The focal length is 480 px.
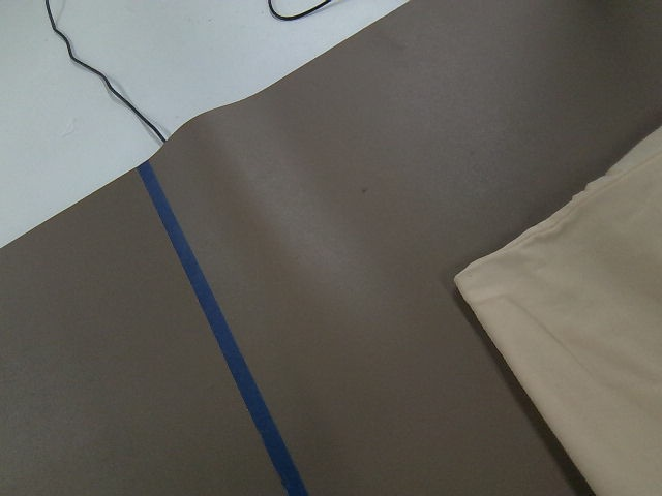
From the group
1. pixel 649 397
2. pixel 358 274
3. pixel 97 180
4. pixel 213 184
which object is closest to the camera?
pixel 649 397

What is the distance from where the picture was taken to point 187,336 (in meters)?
0.295

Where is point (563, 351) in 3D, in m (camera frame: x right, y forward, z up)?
(0.120, 0.249, -0.052)

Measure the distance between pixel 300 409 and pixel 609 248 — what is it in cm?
19.3

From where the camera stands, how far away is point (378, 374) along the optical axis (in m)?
0.264

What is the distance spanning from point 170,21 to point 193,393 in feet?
1.532

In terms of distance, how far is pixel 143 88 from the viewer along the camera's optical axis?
1.742 ft

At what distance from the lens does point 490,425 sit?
0.244 metres

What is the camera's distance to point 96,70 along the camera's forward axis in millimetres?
557

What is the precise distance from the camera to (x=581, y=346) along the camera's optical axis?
0.816 feet

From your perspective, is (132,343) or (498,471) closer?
(498,471)

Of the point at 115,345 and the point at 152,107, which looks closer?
the point at 115,345

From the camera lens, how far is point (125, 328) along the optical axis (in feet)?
1.002

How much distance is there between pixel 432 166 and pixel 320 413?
0.165 metres

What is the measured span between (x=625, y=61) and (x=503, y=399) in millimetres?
232

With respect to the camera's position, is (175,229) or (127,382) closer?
(127,382)

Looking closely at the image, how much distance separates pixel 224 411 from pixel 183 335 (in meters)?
0.055

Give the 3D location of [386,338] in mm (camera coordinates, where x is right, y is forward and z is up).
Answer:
(31, 271, -49)

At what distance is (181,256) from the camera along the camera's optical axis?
318mm

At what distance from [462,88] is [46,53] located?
0.527 meters

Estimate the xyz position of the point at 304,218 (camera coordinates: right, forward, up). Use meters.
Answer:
(-0.017, 0.311, 0.021)

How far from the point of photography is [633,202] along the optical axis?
0.272m

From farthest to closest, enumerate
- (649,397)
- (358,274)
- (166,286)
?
1. (166,286)
2. (358,274)
3. (649,397)
